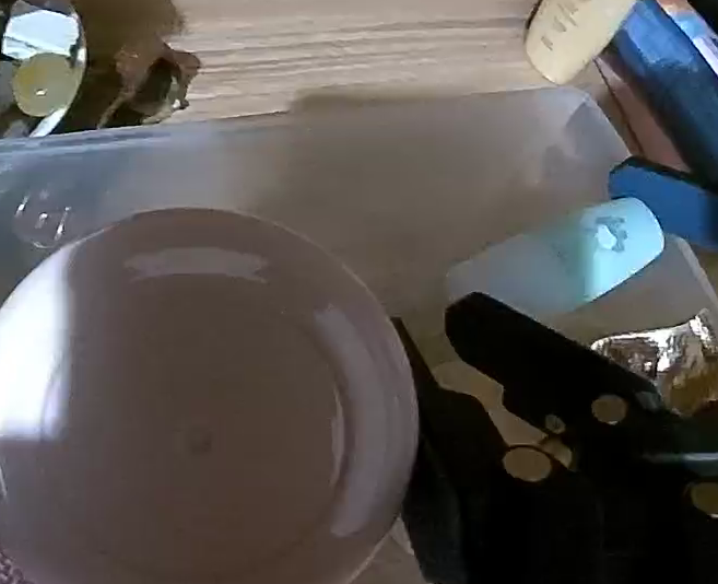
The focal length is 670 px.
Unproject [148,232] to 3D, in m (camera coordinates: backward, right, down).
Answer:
(-0.086, -0.028, -0.008)

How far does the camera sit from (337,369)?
91 millimetres

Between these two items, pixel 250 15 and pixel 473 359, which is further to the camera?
pixel 250 15

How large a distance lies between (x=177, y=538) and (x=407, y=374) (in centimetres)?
3.8

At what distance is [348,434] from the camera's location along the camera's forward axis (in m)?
0.089

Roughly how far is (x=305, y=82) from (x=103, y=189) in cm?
15.6

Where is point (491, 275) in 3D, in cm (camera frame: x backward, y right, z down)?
(-16.3, 3.2, -0.3)

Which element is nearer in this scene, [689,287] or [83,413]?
[83,413]

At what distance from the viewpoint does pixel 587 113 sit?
220mm

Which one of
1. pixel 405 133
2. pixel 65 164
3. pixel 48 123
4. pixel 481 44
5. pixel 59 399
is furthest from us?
pixel 481 44

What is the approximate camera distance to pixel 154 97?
235 mm

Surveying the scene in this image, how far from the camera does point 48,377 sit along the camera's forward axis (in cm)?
7.9

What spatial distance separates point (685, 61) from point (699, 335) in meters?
0.204

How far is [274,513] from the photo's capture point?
84 millimetres

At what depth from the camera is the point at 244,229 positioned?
3.56 inches

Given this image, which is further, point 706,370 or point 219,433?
point 706,370

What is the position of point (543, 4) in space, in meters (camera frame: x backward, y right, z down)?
(-0.337, 0.109, -0.149)

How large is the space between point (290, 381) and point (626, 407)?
6.9 cm

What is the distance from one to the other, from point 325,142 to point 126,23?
0.128 meters

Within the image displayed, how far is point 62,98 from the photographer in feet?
0.539

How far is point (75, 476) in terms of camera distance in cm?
7.8

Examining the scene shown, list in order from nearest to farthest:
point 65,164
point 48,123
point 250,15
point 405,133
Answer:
point 65,164 → point 48,123 → point 405,133 → point 250,15

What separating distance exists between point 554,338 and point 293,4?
8.21 inches
